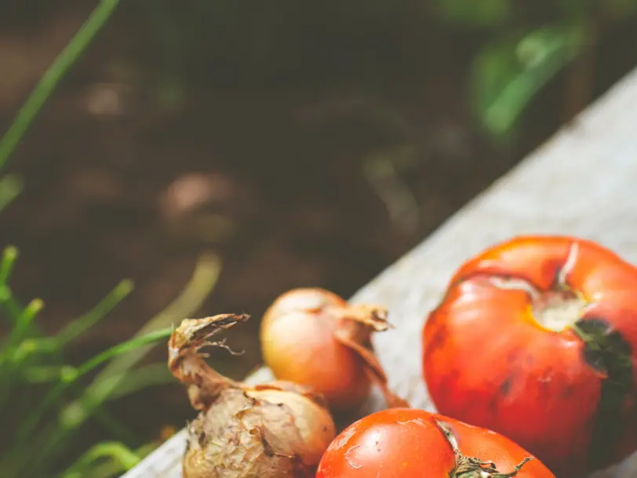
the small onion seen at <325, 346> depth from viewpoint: 0.462 m
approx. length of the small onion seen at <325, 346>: 0.063 m
